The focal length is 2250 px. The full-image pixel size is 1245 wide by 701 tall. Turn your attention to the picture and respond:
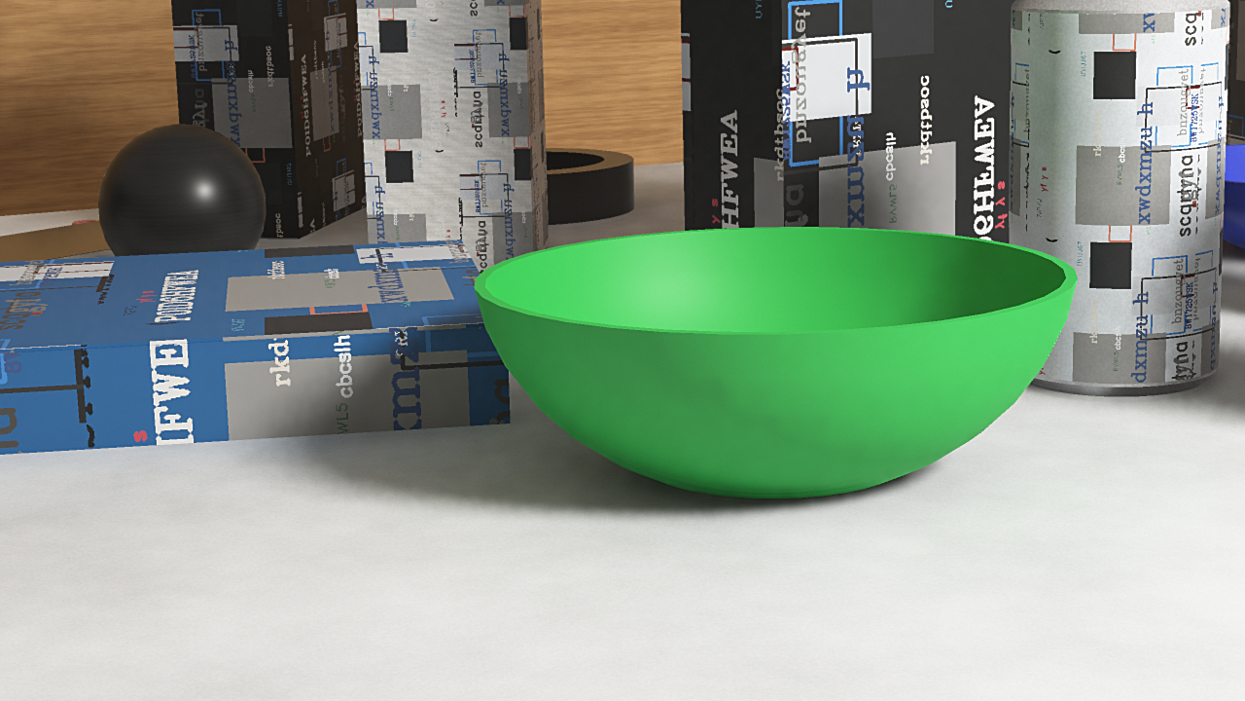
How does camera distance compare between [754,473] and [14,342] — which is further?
[14,342]

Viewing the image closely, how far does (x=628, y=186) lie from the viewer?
108.7cm

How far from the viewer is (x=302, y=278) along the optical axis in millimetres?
752

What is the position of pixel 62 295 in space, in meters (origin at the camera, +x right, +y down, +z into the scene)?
(-0.183, -0.018, 0.733)

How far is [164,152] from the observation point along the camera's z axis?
0.881 metres

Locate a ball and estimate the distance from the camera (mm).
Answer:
[181,195], 876 mm

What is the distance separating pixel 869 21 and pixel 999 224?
0.103m

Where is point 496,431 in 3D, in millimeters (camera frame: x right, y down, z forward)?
(-37, 24, 667)

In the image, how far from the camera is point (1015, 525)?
56.0 cm

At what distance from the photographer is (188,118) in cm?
103.1

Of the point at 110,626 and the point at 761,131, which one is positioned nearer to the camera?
the point at 110,626

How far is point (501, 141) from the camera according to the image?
0.920 metres

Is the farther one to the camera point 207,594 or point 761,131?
point 761,131

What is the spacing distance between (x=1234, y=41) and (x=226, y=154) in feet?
1.640

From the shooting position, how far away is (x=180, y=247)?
2.888 feet

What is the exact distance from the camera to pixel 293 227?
1032 mm

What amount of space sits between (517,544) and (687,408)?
0.054 metres

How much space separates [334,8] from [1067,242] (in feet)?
1.620
